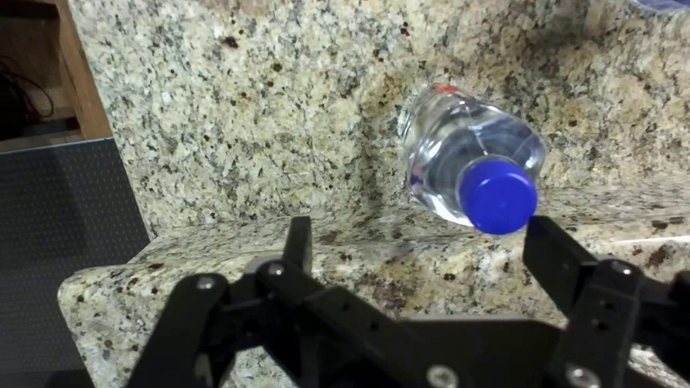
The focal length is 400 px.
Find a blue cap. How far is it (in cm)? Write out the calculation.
Position in the image: (498, 196)
Edge pixels: (469, 167), (523, 226)
Span in pixels = sqrt((523 - 469)^2 + (226 - 167)^2) = 80 px
Real span: about 3.3 cm
Depth = focal length * real span / span in pixels = 400 * 3.3 / 80 = 16.5 cm
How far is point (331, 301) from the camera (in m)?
0.093
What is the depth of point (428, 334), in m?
0.087
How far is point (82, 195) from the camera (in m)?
1.359
